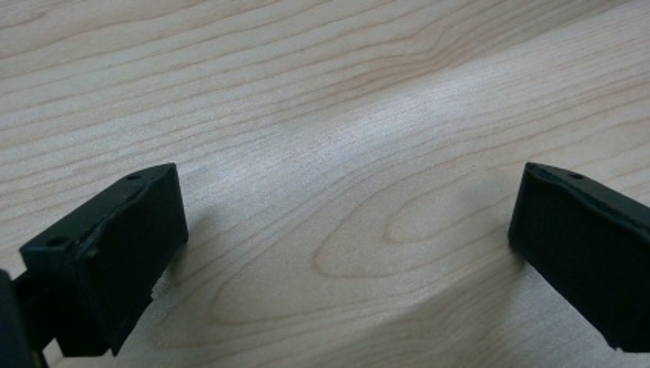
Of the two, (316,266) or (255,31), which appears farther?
(255,31)

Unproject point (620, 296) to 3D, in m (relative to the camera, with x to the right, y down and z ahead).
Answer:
(0.054, 0.021, 0.060)

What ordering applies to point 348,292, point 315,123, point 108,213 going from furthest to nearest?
point 315,123
point 348,292
point 108,213

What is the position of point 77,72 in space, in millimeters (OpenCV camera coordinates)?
(-90, -40, 120)

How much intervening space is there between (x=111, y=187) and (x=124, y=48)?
80 millimetres

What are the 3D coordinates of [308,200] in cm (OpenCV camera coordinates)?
(-0.5, 0.5, 10.3)

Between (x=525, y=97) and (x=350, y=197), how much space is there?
0.247 ft

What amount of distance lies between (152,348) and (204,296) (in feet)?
0.058

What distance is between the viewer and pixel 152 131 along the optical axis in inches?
4.37

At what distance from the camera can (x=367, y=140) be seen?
0.364 feet

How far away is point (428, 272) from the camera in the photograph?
0.312 feet

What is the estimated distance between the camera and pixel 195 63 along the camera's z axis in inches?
4.81

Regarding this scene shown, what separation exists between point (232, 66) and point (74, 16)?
6.9 cm

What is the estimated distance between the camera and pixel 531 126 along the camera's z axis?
0.376ft

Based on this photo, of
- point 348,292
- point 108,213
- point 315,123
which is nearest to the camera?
point 108,213

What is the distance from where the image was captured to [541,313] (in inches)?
3.60

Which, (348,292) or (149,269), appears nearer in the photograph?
(149,269)

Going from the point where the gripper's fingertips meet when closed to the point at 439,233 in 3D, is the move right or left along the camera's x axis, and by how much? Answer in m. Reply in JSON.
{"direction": "right", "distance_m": 0.029}

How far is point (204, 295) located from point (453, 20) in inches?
5.32

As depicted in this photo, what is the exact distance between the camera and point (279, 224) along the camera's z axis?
0.326ft

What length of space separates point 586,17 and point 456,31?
56 mm

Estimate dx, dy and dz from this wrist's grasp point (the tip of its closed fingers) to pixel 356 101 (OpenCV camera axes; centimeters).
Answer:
(0.6, -2.4, 0.9)

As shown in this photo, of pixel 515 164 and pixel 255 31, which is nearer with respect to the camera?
pixel 515 164

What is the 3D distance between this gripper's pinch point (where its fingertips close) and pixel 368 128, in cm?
1.8

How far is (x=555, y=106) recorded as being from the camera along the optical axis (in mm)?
118

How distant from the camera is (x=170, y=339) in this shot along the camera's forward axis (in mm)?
87

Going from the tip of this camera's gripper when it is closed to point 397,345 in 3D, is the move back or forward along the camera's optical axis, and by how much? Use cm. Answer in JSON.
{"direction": "back", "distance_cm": 2.0}
